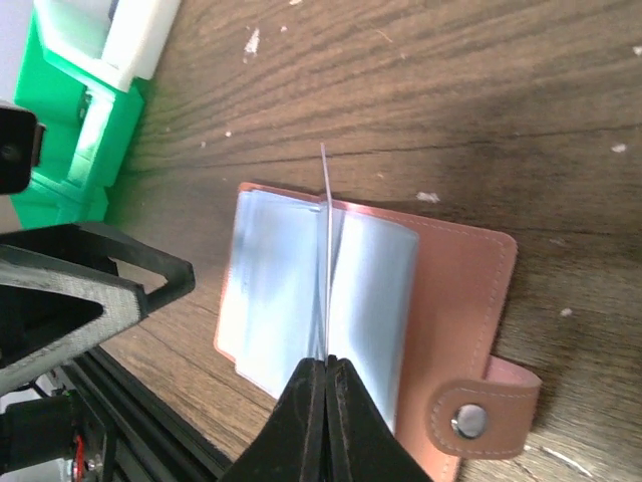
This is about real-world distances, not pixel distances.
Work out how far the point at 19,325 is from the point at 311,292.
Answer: 12.6 centimetres.
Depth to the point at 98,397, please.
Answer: 39.1 centimetres.
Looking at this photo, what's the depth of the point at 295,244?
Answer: 19.0 centimetres.
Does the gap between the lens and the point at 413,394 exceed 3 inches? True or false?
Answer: True.
